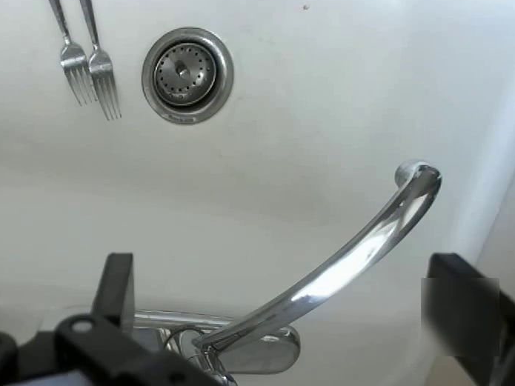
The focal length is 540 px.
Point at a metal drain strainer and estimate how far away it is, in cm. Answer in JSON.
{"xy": [186, 68], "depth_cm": 65.5}
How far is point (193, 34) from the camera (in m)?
0.634
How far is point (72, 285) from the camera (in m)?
0.493
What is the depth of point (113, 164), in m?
0.654
